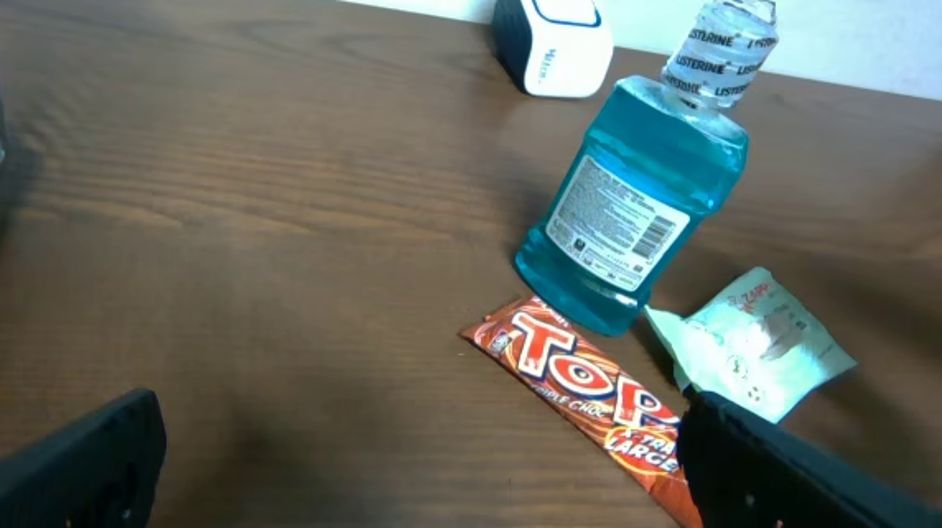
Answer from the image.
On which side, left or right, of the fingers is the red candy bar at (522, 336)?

right

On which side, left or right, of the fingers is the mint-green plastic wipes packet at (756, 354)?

right

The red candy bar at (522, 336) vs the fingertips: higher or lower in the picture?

higher

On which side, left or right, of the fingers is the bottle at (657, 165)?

right

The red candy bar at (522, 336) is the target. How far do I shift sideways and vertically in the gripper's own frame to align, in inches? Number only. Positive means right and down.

(2.1, 3.7)

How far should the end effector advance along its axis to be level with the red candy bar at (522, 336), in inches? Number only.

6.0

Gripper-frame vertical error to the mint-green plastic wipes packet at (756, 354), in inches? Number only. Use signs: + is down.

4.5

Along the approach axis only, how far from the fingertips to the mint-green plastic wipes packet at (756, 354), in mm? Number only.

159

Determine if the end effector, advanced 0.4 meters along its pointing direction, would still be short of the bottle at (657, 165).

nope

